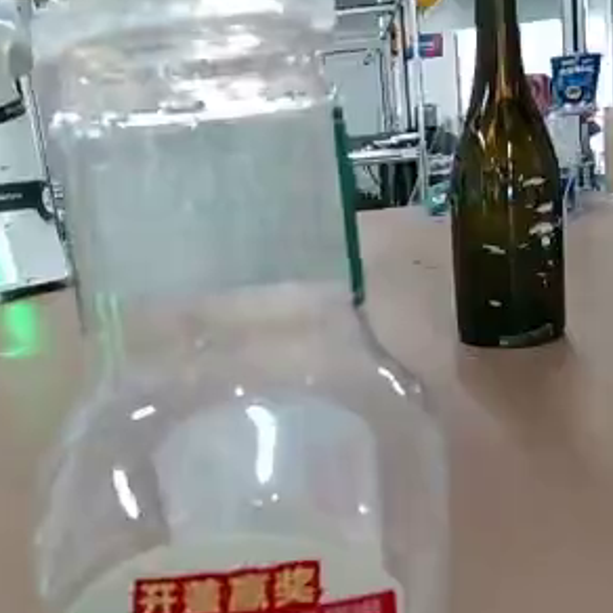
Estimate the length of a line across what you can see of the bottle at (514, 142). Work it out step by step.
Physical size ≈ 6.6 cm
Opposite edges: (460, 144), (550, 141)
Apparent size = √((550 - 460)² + (144 - 141)²) = 90 px
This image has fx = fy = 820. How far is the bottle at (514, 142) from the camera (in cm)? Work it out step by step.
Distance from the camera = focal length × physical size / apparent size = 820 × 6.6 / 90 = 60.1 cm
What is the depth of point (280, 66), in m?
0.10
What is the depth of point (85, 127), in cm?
10.0
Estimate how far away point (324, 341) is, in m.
0.11
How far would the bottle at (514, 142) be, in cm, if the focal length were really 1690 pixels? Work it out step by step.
Distance from the camera = focal length × physical size / apparent size = 1690 × 6.6 / 90 = 123.9 cm
